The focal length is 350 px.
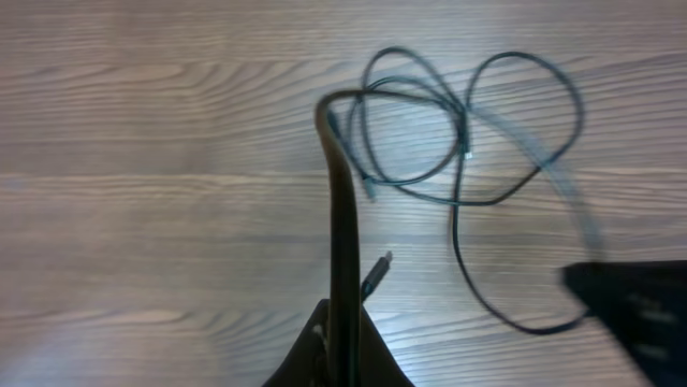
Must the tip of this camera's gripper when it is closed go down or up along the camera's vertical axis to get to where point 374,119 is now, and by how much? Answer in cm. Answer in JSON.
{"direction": "up", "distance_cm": 11.5}

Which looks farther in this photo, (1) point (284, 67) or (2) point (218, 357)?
(2) point (218, 357)

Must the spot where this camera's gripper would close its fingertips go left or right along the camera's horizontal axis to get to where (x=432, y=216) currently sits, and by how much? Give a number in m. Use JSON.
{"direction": "right", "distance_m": 0.098}

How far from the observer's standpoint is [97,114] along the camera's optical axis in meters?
0.39

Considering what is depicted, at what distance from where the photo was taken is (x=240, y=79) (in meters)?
0.39

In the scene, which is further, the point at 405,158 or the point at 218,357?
the point at 218,357

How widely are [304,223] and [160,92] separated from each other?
218mm

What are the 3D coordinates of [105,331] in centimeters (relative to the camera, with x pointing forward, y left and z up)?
(41.6, 28.8, -16.5)

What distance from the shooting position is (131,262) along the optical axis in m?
0.41

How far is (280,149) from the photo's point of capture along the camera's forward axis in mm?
389

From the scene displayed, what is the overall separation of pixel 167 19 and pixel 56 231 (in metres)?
0.28

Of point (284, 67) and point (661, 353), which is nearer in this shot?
point (661, 353)

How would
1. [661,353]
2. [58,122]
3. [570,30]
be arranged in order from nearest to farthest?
[661,353], [570,30], [58,122]

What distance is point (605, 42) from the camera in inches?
14.45

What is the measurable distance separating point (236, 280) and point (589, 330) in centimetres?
40.9

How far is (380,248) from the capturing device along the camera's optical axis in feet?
1.30

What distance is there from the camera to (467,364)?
40.3 cm

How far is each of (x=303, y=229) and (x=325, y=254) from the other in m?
0.04

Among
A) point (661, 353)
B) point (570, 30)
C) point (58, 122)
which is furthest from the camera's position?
point (58, 122)

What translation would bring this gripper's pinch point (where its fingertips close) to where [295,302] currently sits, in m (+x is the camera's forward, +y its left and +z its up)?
(0.309, 0.056, -0.092)

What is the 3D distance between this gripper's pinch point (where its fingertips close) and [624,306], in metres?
0.18

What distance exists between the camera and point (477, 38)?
1.220 ft

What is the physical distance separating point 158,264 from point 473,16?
45.0 centimetres

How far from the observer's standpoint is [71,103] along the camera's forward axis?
394 millimetres

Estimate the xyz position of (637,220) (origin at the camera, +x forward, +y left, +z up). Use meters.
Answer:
(0.382, -0.323, -0.030)

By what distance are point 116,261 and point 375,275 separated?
0.997ft

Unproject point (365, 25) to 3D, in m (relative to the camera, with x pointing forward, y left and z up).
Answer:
(0.375, -0.022, 0.182)
